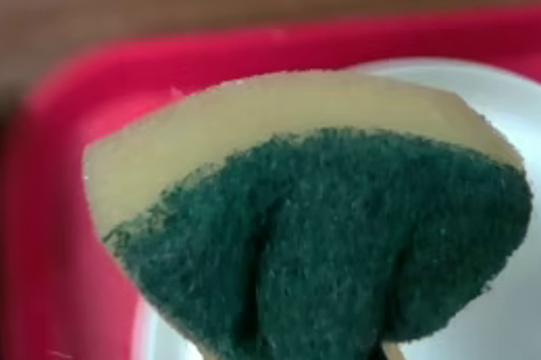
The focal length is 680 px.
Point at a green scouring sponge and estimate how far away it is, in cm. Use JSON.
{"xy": [311, 200], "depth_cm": 7.7}
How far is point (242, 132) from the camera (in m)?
0.081
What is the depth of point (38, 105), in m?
0.216
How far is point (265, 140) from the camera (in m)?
0.078
